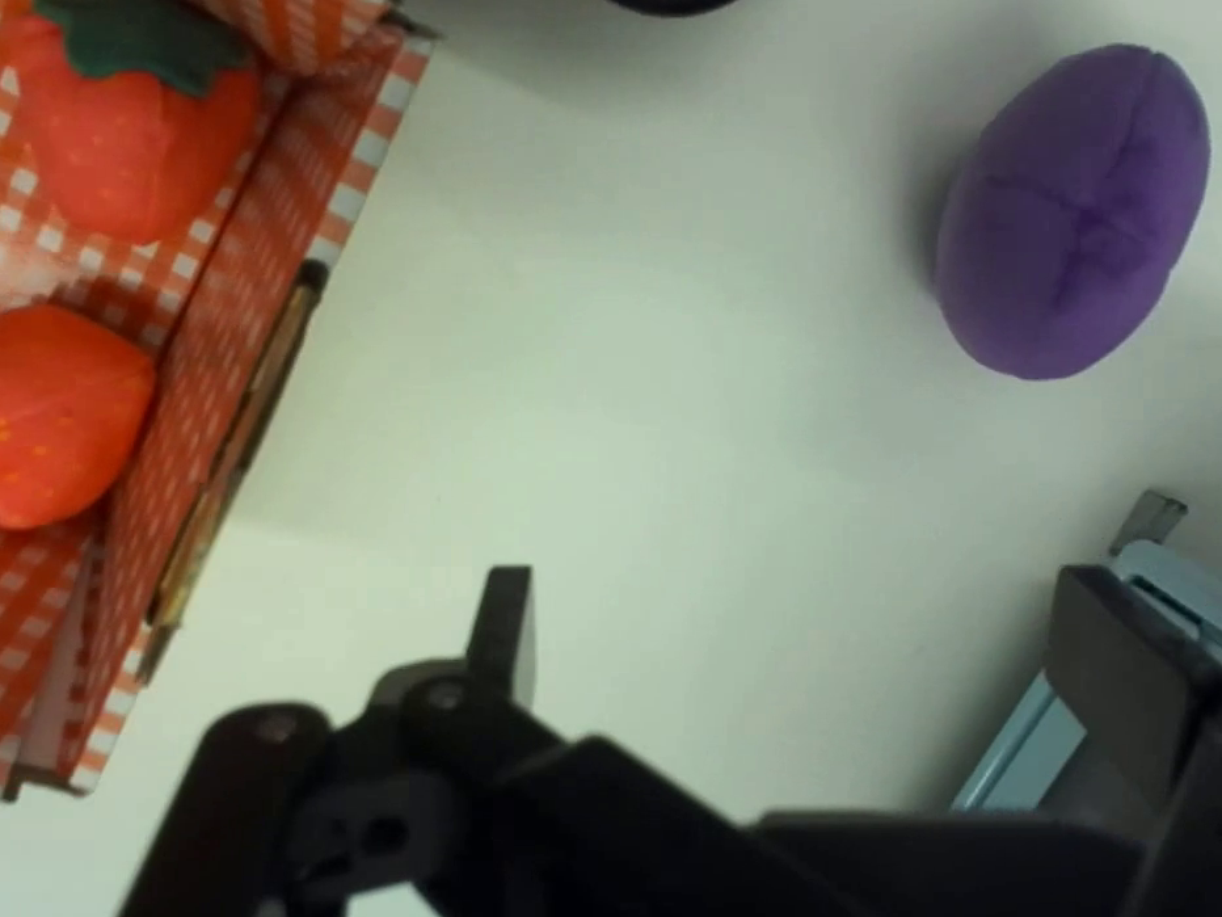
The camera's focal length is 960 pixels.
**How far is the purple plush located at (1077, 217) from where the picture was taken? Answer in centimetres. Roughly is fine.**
24 centimetres.

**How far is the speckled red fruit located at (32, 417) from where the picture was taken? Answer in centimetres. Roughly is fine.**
22 centimetres.

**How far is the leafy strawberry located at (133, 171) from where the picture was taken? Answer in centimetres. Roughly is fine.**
20 centimetres.

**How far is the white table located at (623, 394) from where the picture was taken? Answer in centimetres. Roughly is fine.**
29 centimetres.

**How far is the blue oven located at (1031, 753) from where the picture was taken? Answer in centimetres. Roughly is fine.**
34 centimetres.

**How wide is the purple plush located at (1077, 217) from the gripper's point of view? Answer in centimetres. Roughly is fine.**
6 centimetres.

